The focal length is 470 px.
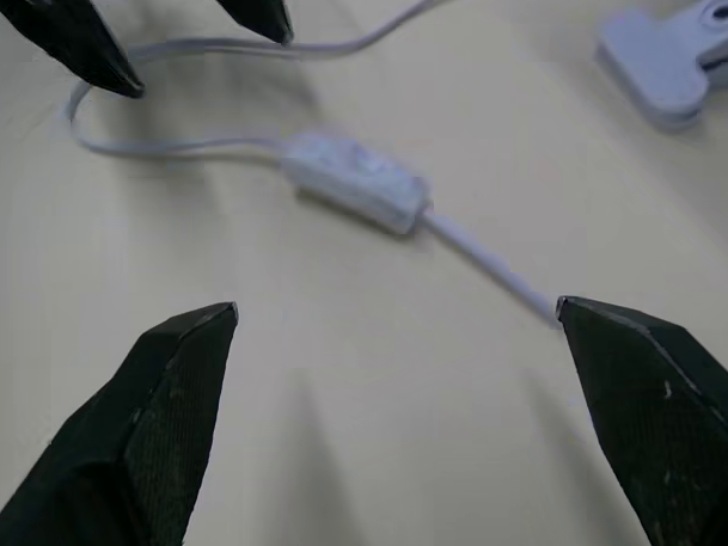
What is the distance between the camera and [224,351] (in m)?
0.09

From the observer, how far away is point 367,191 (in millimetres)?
197

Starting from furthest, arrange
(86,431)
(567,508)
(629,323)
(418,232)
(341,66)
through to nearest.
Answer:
(341,66) > (418,232) > (567,508) > (629,323) > (86,431)

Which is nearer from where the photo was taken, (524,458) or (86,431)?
(86,431)

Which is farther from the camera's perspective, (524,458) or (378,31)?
(378,31)

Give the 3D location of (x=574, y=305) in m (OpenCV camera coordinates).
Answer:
(0.044, 0.007, 0.099)

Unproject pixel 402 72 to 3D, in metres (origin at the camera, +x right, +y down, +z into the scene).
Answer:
(0.021, -0.112, 0.261)

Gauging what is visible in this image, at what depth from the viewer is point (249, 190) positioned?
8.32 inches

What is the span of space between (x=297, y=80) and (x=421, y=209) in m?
0.11

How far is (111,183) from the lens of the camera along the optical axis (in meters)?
0.21

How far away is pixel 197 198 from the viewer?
0.21 metres

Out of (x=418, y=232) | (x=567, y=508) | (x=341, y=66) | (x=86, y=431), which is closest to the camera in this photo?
(x=86, y=431)

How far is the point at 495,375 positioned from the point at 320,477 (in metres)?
0.07

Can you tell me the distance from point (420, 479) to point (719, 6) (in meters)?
0.26

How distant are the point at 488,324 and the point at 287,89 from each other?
6.30 inches

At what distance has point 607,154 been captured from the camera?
0.773ft

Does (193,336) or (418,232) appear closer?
(193,336)

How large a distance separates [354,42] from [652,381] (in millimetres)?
255

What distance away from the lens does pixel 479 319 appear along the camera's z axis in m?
0.18

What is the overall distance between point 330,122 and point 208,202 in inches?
2.92

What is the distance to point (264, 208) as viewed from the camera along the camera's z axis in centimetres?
20.6

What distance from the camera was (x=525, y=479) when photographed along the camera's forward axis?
0.488 ft

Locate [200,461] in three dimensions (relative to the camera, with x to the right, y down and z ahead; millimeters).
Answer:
(-28, 32, 79)
